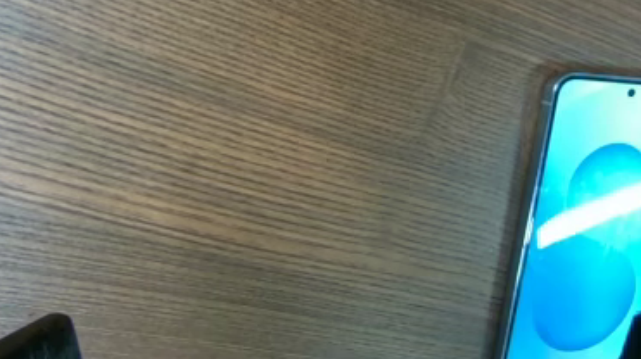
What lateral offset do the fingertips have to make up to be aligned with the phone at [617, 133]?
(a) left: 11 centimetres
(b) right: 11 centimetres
b
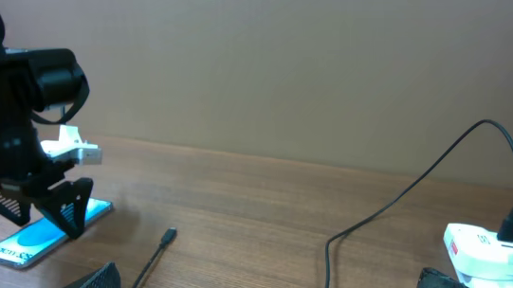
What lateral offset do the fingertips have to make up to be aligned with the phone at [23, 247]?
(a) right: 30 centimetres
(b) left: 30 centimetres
b
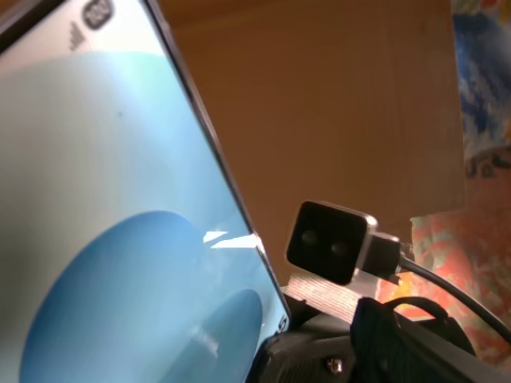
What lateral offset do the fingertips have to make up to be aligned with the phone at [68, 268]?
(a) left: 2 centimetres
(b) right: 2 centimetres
a
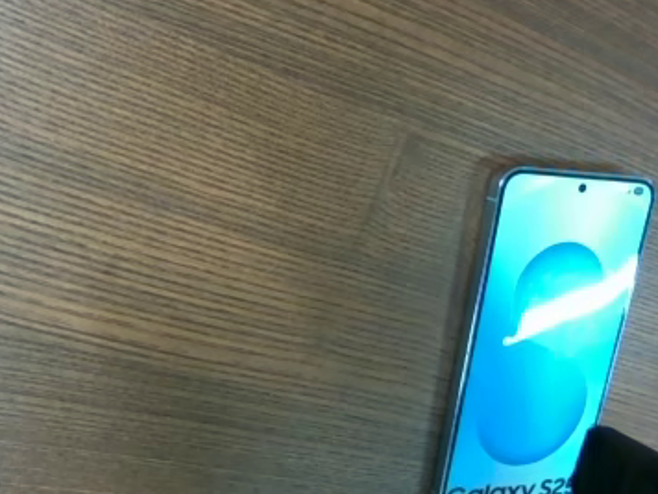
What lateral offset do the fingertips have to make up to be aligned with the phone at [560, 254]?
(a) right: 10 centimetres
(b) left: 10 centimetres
a
